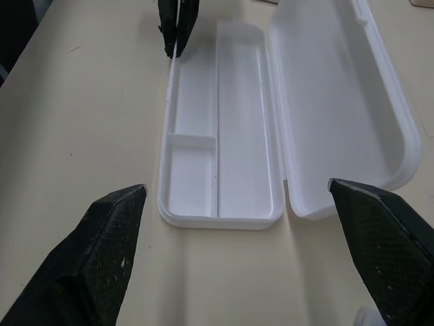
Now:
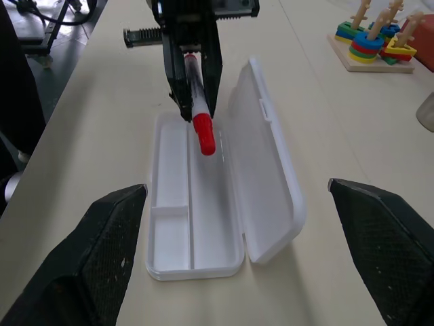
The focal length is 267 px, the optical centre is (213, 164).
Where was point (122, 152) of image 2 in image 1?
[133, 61]
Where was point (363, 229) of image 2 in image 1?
on the gripper
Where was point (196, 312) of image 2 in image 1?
[219, 269]
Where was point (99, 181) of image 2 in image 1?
[101, 94]
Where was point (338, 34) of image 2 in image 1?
out of view
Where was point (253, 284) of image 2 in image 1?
[292, 243]
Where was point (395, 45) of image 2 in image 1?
out of view
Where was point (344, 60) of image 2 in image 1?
out of view
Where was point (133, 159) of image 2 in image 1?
[147, 72]
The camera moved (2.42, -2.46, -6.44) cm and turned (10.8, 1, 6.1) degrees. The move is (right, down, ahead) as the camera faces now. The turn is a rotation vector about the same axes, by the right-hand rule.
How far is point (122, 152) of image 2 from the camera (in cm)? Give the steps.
In image 1: (133, 61)
Lens distortion: small
With the camera's turn undone = (133, 61) rotated by (-10.8, -1, -6.1) degrees = (125, 124)
Shift in y = 124 - 152 = -28 px
Pixels from centre = 124 - 164 = -40 px
Depth = (focal length · move down - pixels from centre · move ahead) / shift = (267 · (-2.46) - (-40) · (-6.44)) / (-28) = (-656.82 - 257.6) / (-28) = -914.42 / (-28) = 32.7 cm
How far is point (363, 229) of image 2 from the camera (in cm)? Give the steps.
In image 1: it moves with the camera, so can't triangulate
Depth ≈ 7.9 cm
